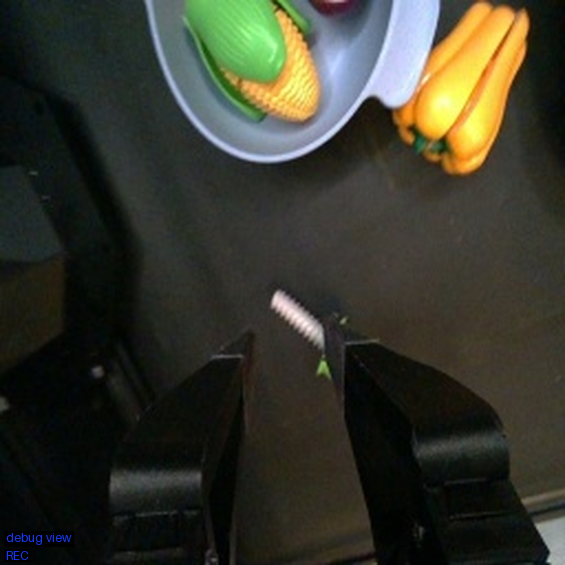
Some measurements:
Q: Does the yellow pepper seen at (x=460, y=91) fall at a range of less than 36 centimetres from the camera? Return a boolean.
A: true
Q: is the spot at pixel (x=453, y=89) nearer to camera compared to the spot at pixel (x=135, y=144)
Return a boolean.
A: true
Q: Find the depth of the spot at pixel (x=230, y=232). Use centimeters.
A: 26.0
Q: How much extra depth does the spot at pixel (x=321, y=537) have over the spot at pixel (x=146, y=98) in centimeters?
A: 6.1
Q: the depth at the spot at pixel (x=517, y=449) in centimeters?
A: 23.6
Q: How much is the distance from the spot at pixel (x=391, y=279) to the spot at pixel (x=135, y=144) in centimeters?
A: 20.2
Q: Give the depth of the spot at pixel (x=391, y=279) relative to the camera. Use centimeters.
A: 23.2
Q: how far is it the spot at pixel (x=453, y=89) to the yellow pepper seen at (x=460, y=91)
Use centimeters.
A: 0.3
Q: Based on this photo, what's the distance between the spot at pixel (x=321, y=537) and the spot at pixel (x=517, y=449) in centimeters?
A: 17.1
